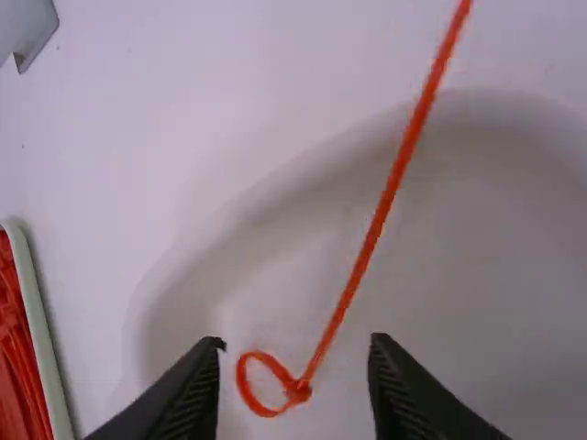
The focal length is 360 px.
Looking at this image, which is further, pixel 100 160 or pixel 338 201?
pixel 100 160

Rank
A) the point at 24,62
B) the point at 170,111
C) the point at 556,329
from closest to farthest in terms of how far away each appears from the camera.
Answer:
the point at 556,329
the point at 170,111
the point at 24,62

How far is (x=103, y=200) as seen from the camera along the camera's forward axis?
9.43 inches

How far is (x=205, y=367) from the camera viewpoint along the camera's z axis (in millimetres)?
81

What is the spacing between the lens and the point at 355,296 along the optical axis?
15.2 centimetres

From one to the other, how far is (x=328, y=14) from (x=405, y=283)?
0.416ft

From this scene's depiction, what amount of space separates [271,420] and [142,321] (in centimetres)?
7.6

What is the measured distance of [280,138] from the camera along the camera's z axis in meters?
0.176

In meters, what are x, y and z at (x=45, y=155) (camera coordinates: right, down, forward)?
(-0.193, -0.053, 0.276)

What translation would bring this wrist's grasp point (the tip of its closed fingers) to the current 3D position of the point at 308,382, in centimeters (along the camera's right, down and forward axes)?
(0.6, 3.6, 6.5)

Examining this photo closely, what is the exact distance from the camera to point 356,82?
159 millimetres

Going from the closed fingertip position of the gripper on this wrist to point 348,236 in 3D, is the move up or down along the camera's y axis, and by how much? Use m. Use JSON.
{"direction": "up", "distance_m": 0.030}

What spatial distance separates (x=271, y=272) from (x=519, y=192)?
4.15 inches

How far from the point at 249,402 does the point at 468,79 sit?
172 mm

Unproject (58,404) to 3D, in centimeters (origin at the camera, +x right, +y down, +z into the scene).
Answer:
(-15.9, 12.1, 23.9)

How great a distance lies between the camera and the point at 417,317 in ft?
0.457

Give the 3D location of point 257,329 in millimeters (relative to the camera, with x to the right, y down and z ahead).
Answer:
(-18, 51, 174)

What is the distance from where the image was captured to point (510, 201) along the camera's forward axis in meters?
0.124

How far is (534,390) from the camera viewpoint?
0.393 feet

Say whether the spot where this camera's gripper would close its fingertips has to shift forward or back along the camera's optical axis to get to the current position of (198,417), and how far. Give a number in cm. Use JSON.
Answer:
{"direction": "back", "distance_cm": 1.9}

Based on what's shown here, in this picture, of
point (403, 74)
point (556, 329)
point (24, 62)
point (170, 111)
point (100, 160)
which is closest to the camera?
point (556, 329)

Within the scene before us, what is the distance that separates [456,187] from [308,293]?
2.98 inches

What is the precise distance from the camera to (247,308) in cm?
17.6

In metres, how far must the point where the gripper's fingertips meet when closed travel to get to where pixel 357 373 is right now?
0.067

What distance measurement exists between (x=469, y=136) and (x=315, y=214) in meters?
0.066

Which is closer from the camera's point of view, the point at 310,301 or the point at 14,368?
the point at 310,301

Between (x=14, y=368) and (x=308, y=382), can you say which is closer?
(x=308, y=382)
